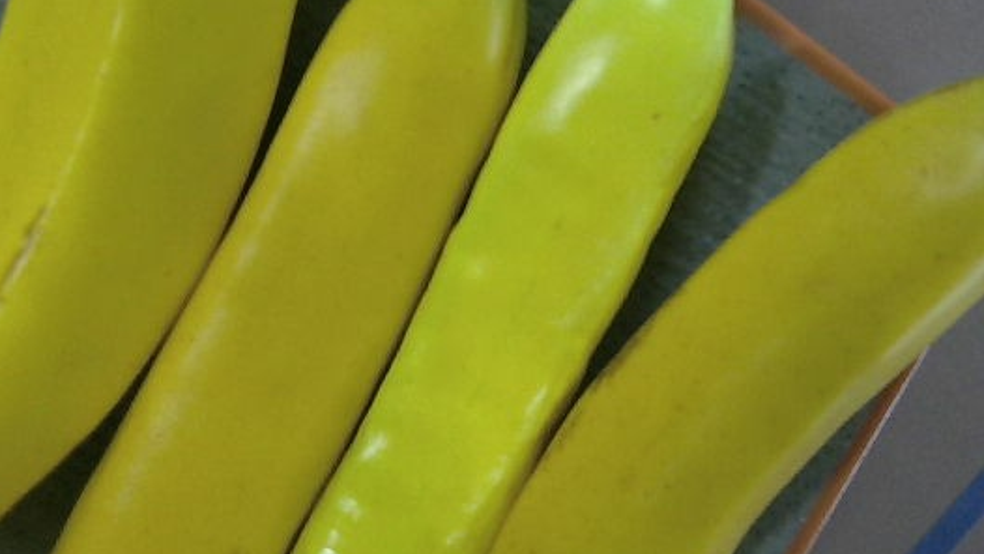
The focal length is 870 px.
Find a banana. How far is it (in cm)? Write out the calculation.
Pixel: (855, 266)
Edge pixels: (670, 300), (833, 432)
Apparent size = √((833 − 670)² + (432 − 300)²) = 210 px
Actual size ≈ 3.5 cm
Distance from the camera = focal length × actual size ÷ apparent size = 870 × 3.5 ÷ 210 = 14.5 cm
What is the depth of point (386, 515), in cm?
15.5
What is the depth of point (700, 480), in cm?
14.1
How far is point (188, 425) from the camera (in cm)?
14.3
